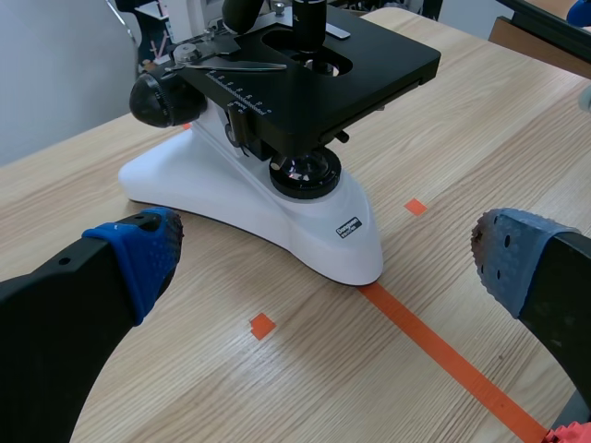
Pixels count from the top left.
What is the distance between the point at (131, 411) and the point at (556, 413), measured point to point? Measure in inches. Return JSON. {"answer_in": 12.9}
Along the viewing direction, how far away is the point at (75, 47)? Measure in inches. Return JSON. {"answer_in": 49.6}
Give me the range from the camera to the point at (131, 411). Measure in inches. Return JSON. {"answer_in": 11.0}
